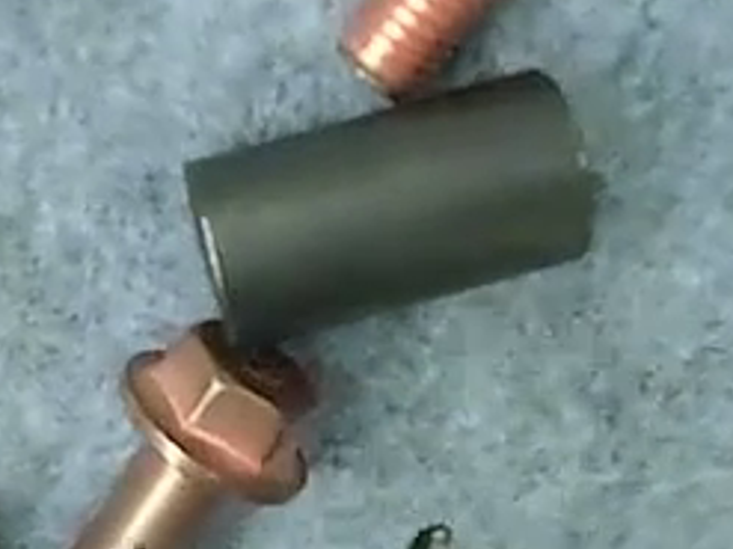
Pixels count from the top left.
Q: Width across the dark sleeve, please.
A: 0.7 inches
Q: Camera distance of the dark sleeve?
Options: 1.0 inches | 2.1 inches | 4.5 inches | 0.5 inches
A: 4.5 inches
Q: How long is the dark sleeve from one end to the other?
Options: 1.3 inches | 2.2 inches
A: 1.3 inches
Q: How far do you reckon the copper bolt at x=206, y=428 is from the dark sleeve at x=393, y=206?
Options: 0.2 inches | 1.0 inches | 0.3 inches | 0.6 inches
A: 1.0 inches
